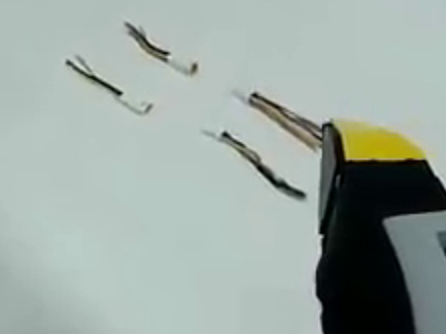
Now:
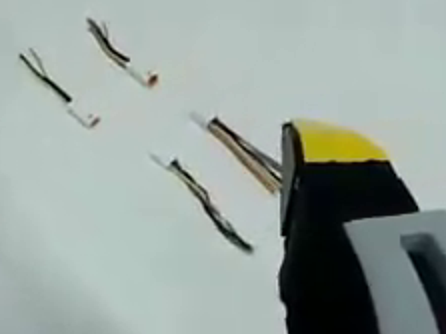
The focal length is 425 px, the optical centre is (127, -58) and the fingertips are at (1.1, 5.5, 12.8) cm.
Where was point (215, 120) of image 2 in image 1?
[255, 94]
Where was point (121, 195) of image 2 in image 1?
[180, 167]
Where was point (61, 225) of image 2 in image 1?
[129, 200]
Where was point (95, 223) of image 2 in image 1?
[160, 194]
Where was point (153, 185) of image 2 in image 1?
[206, 155]
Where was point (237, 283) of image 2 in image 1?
[289, 229]
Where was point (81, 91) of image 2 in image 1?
[129, 84]
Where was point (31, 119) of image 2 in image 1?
[84, 112]
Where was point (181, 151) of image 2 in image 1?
[229, 123]
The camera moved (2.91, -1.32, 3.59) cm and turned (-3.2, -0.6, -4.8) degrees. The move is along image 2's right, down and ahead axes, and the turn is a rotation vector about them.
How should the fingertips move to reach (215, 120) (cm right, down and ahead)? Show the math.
Same point in image 1: (255, 94)
Lens distortion: noticeable, but triangulation still works here
With the camera's turn undone = (255, 94) rotated by (3.2, 0.6, 4.8) degrees = (245, 78)
Shift in y = 78 − 120 = -42 px
Pixels from centre = 78 − (-58) = 136 px
Depth = (focal length × move down − pixels from centre × move ahead) / shift = (425 × (-1.32) − 136 × 3.59) / (-42) = (-561 − 488.24) / (-42) = -1049.24 / (-42) = 25.0 cm
Right of the camera ≈ 5.6 cm
Down from the camera ≈ 11.3 cm
Offset = (right, down, depth) − fingertips = (5.6, 11.3, 25.0) − (1.1, 5.5, 12.8) = (4.5, 5.8, 12.2) cm
Would closing now pinch that exact spot? no
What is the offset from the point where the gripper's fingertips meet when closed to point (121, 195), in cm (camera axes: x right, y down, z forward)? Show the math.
Same point in image 1: (180, 167)
Lens distortion: too large to triangulate
Depth ≈ 21.6 cm
Right of the camera ≈ -0.4 cm
Down from the camera ≈ 14.7 cm
Offset = (right, down, depth) − fingertips = (-0.4, 14.7, 21.6) − (1.1, 5.5, 12.8) = (-1.5, 9.2, 8.8) cm
Would closing now pinch that exact spot? no
